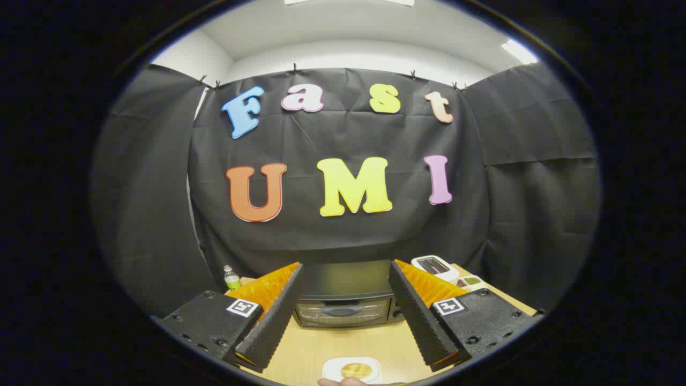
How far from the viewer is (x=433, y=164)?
0.83 m

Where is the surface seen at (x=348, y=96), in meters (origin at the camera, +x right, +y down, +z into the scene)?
(0.005, -0.658, 0.812)

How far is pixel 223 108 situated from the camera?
711 mm

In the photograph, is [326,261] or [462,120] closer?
[326,261]

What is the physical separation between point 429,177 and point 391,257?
0.50 metres

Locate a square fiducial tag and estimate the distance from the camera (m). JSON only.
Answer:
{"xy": [244, 307], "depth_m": 0.060}

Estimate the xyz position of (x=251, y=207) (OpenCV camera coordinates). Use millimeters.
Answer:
(-435, 38, 718)

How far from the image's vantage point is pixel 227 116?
725 mm

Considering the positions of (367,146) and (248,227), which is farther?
(367,146)

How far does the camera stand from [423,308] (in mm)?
69

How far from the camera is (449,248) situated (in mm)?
845

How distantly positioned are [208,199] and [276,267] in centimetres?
50.2

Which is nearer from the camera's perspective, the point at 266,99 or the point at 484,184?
the point at 266,99

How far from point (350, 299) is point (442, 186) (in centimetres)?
77.4

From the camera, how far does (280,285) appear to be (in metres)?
0.10

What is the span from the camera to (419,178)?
0.82m

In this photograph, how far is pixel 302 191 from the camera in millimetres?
768

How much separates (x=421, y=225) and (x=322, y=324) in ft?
2.18
